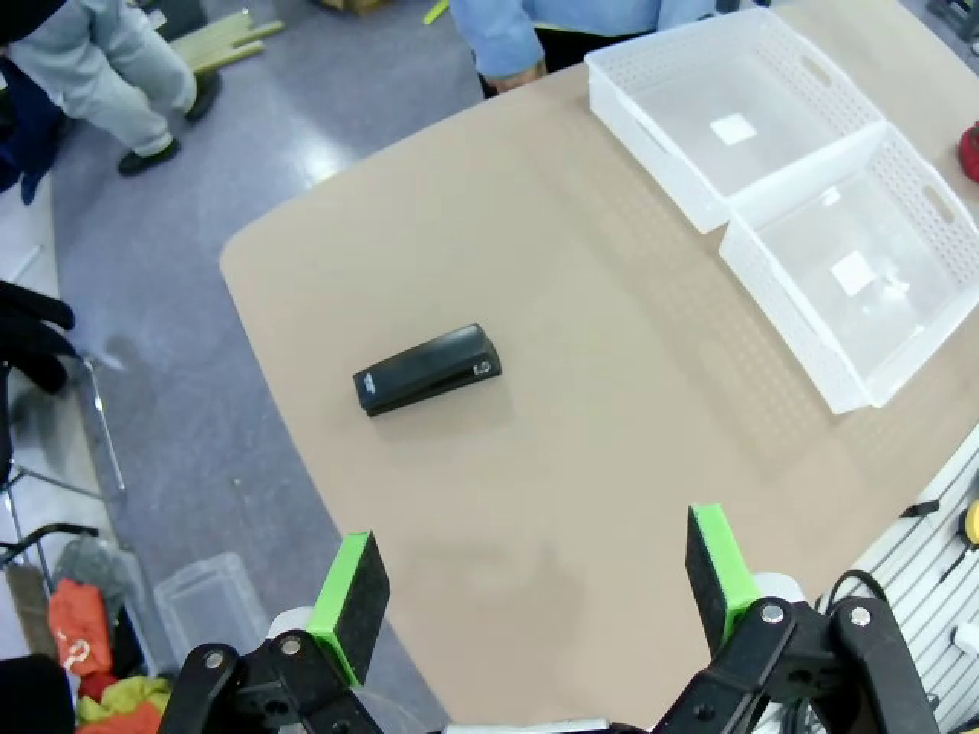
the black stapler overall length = 4 in
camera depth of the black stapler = 17 in
